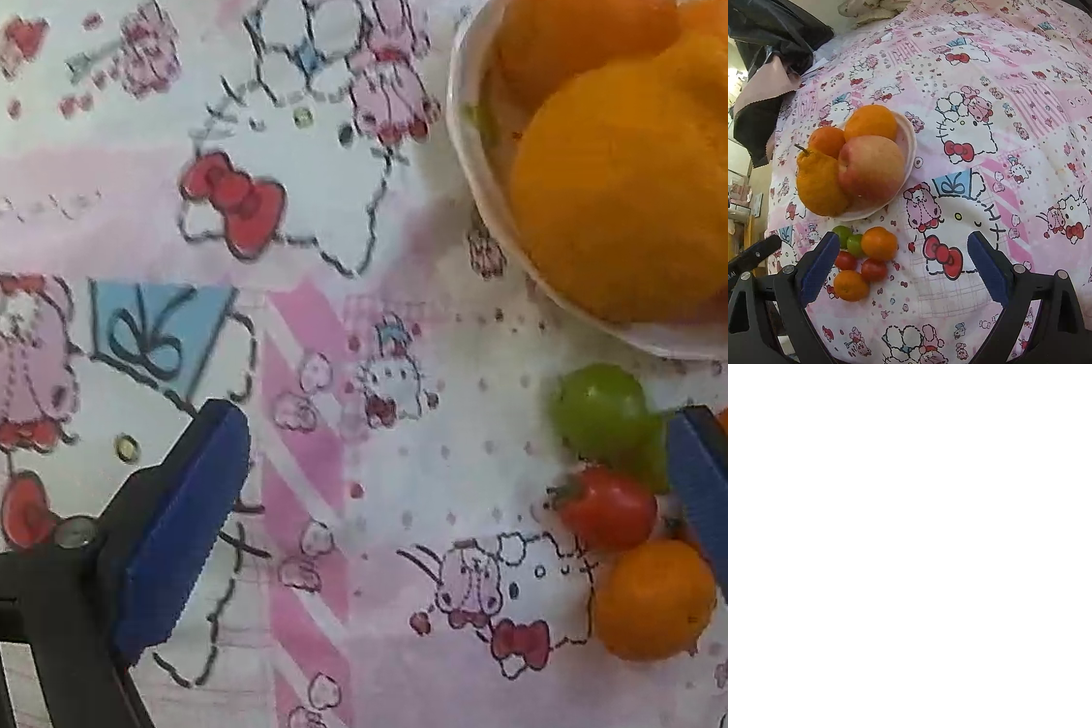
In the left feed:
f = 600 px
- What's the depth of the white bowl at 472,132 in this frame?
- 8.2 inches
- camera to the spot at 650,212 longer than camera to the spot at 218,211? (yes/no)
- no
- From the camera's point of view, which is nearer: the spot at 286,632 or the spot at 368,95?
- the spot at 286,632
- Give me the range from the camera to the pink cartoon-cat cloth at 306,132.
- 8.5 inches
